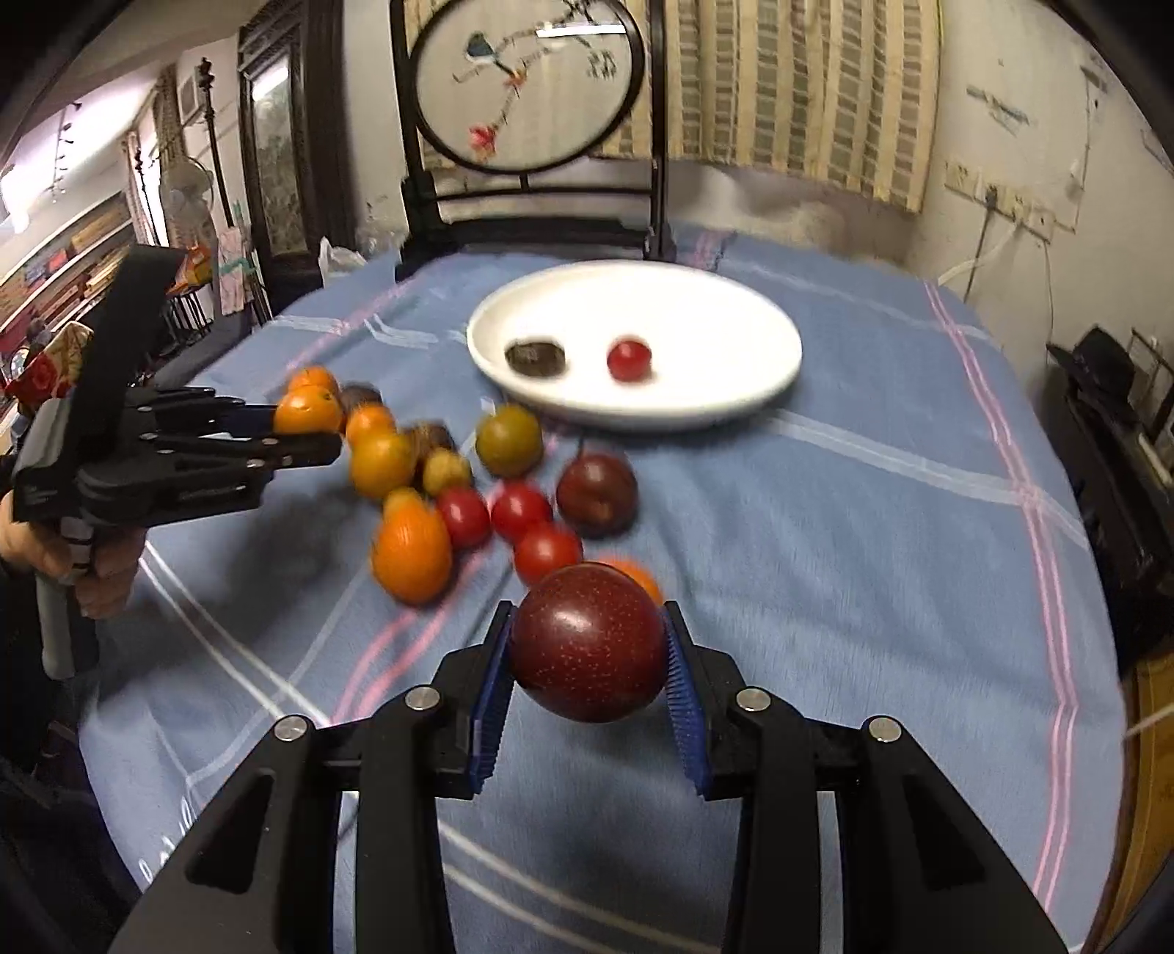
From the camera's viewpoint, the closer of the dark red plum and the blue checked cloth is the dark red plum.
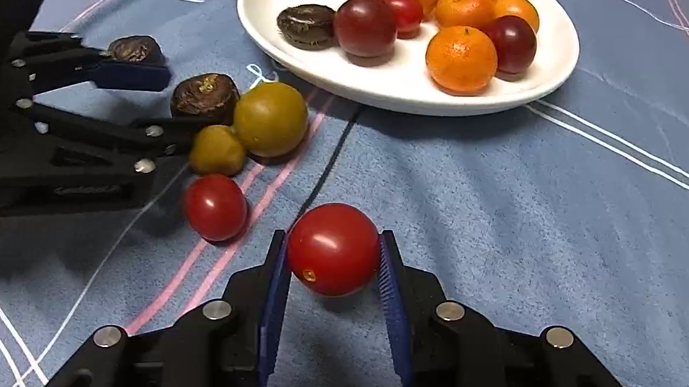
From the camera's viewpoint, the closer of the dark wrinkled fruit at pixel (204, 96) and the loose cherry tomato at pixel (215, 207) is the loose cherry tomato.
